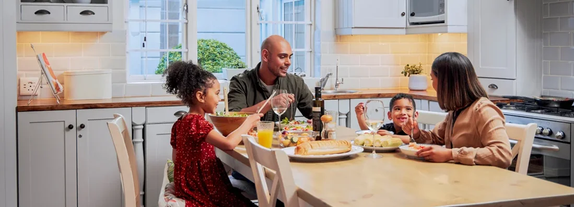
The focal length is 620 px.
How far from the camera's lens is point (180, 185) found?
2596mm

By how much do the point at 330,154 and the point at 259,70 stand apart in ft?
4.71

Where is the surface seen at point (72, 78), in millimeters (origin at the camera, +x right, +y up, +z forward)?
(-1514, 179, 4371)

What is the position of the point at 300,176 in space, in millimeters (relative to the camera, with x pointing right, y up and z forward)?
(41, -231, 1961)

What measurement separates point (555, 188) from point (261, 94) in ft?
6.75

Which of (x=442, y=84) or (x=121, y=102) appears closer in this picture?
(x=442, y=84)

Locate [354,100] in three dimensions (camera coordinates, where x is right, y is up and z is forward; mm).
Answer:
(528, 26, 4816)

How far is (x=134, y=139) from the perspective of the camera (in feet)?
13.8

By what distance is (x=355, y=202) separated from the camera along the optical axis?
1625 mm

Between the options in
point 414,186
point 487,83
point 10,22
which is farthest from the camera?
point 487,83

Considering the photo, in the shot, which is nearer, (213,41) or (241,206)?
(241,206)

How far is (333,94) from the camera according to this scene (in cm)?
466

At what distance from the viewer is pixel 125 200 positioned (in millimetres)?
2482

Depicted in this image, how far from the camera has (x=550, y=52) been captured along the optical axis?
417 centimetres

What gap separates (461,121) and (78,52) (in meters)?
3.16

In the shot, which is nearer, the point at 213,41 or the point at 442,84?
the point at 442,84

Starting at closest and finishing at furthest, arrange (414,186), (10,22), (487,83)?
(414,186) < (10,22) < (487,83)

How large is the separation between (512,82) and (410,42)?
5.00 ft

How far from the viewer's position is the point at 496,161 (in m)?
2.14

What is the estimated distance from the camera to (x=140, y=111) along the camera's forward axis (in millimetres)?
4199

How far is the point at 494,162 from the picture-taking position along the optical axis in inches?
84.5

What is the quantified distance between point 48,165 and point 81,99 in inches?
22.5

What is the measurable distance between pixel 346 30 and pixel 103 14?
1.95 m
